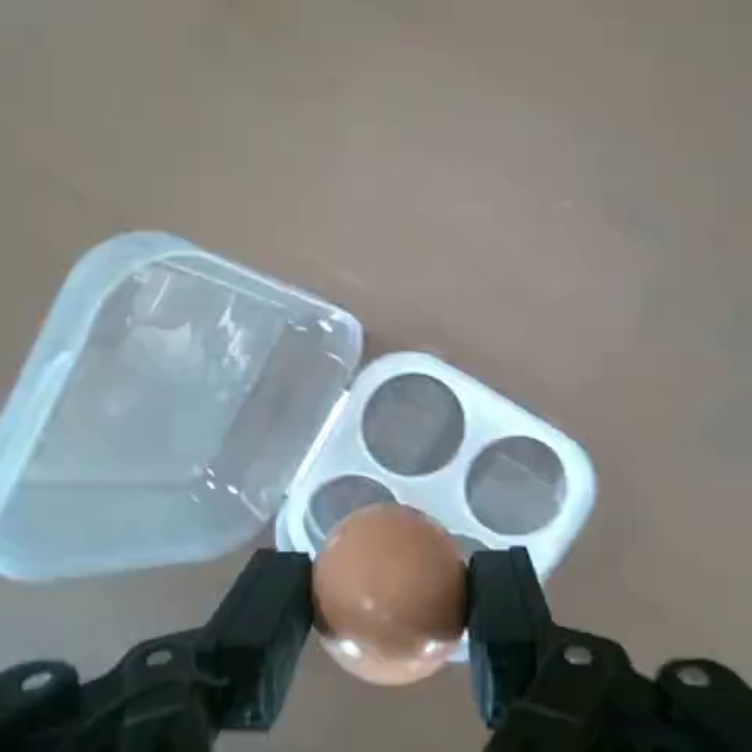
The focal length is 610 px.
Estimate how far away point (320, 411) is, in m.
0.232
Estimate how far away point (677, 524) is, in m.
0.269
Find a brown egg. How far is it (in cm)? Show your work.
Location: (389, 567)
Endpoints: (390, 505), (390, 683)
Size in the image = 683 - 505 = 178 px
Real size ≈ 3.8 cm
Depth = focal length × real size / size in the image = 610 × 3.8 / 178 = 13.0 cm
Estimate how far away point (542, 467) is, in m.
0.257
